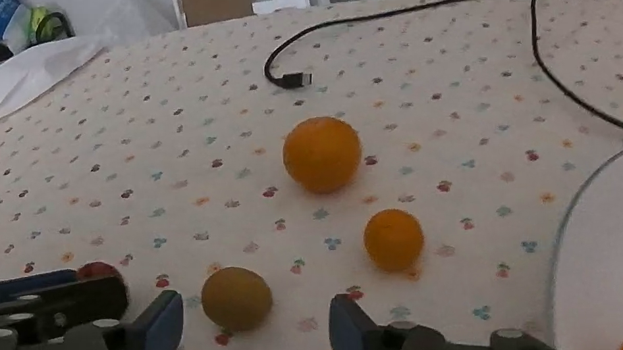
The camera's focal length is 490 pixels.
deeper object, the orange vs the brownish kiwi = The orange
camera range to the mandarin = 19.0 cm
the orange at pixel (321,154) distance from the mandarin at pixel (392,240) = 5.8 cm
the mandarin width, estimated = 2.5 cm
